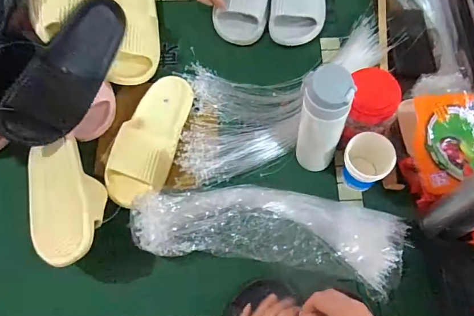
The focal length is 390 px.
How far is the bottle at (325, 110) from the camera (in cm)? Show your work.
Edge pixels: (336, 63), (306, 169)
Real span ≈ 16.3 cm
Span in pixels = sqrt((336 - 306)^2 + (169 - 63)^2) = 110 px
Distance from the camera = focal length * real span / span in pixels = 390 * 16.3 / 110 = 57.8 cm
